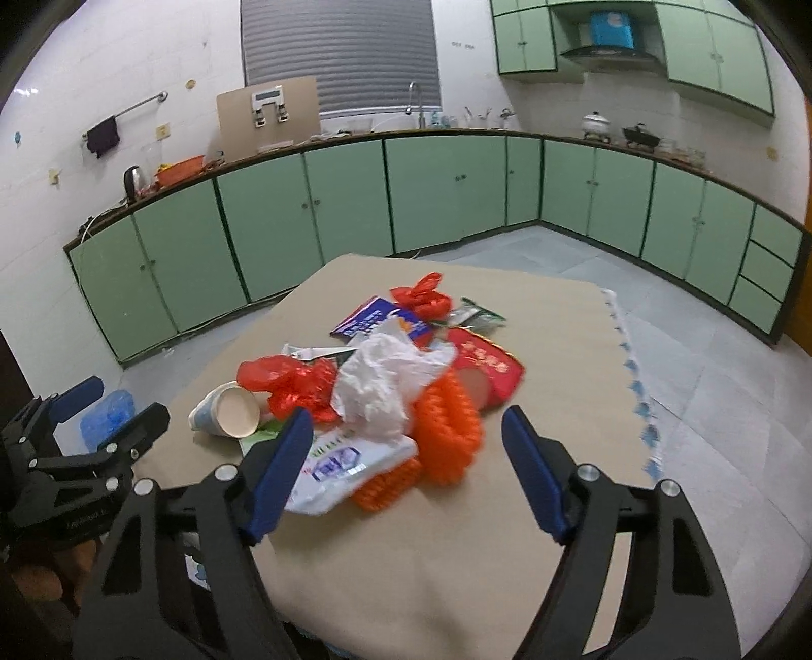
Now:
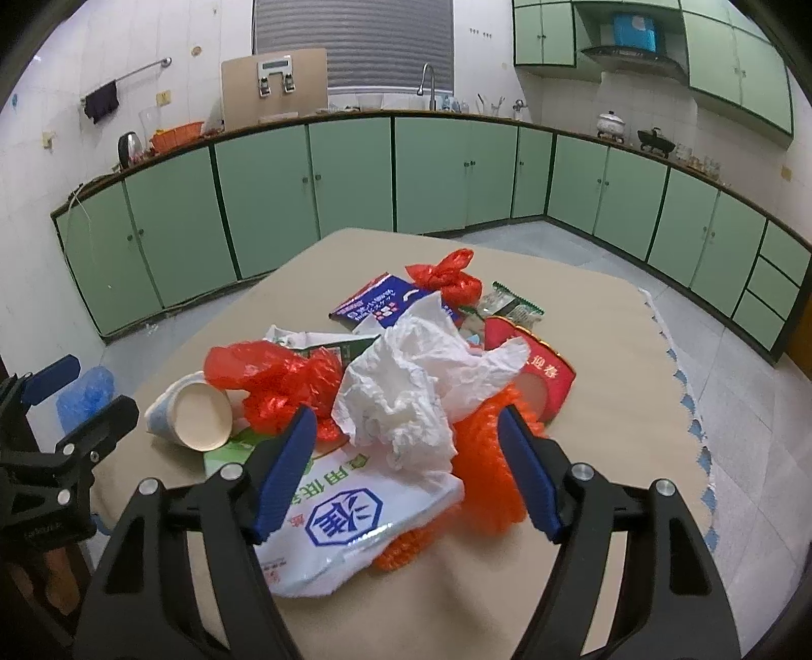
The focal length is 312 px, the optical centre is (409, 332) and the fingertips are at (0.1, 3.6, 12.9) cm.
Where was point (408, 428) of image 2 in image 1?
[374, 403]
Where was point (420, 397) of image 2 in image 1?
[381, 383]
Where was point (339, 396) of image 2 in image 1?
[334, 390]
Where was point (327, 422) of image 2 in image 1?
[327, 409]
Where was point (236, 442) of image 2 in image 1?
[263, 431]
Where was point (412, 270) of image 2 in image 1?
[394, 292]
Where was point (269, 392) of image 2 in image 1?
[286, 391]
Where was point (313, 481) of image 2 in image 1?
[318, 448]
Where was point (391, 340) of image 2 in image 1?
[364, 349]
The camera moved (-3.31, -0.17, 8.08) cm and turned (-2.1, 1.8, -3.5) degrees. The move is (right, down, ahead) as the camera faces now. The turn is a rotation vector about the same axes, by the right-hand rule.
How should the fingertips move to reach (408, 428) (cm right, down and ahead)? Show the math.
Same point in image 1: (374, 403)
Lens distortion: small
Without the rotation = (374, 403) rotated by (2.1, -1.8, 3.5) degrees = (360, 389)
Shift in x = 360 - 408 = -48 px
Pixels from centre = 360 - 409 = -49 px
Depth = (focal length * move right - pixels from centre * move ahead) / shift = (312 * (-3.31) - (-49) * 8.08) / (-48) = (-1032.72 - (-395.92)) / (-48) = -636.8 / (-48) = 13.3 cm
Right of the camera = (x - centre x) * depth / focal length = (408 - 409) * 13.3 / 312 = 0.0 cm
Down from the camera = (y - centre y) * depth / focal length = (428 - 332) * 13.3 / 312 = 4.1 cm
From the fingertips = (right, down, depth) - fingertips = (0.0, 4.1, 13.3) - (0.1, 3.6, 12.9) = (-0.1, 0.5, 0.4) cm
Between the fingers? yes
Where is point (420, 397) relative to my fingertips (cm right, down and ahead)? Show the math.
Same point in image 1: (381, 383)
Lens distortion: small
Without the rotation = (381, 383) rotated by (2.1, -1.8, 3.5) degrees = (369, 369)
Shift in x = 369 - 420 = -51 px
Pixels from centre = 369 - 409 = -40 px
Depth = (focal length * move right - pixels from centre * move ahead) / shift = (312 * (-3.31) - (-40) * 8.08) / (-51) = (-1032.72 - (-323.2)) / (-51) = -709.52 / (-51) = 13.9 cm
Right of the camera = (x - centre x) * depth / focal length = (420 - 409) * 13.9 / 312 = 0.5 cm
Down from the camera = (y - centre y) * depth / focal length = (397 - 332) * 13.9 / 312 = 2.9 cm
From the fingertips = (right, down, depth) - fingertips = (0.5, 2.9, 13.9) - (0.1, 3.6, 12.9) = (0.4, -0.7, 1.0) cm
Between the fingers? maybe
